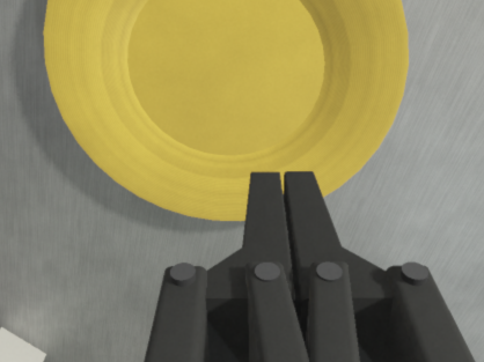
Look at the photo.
The gripper's remaining advance to be level with the plate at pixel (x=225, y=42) is 6 inches.
Depth-wise, along the approach, the spot at pixel (x=22, y=159) lies in front of the fingers by 7 inches.
Looking through the camera, the spot at pixel (x=52, y=109) is about 12 inches away.
To center on the spot at pixel (x=52, y=109), the arm must translate left.
Measured left/right from the fingertips, the spot at pixel (x=22, y=159) sits 6 inches to the left.
